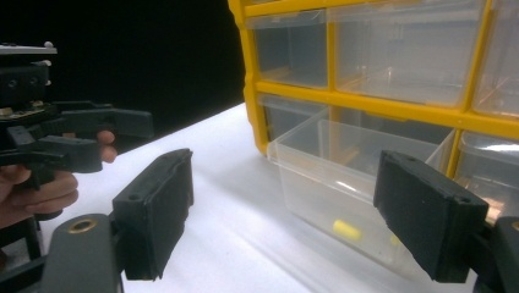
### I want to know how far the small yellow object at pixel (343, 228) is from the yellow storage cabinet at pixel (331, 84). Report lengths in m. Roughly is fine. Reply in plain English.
I'd say 0.15m.

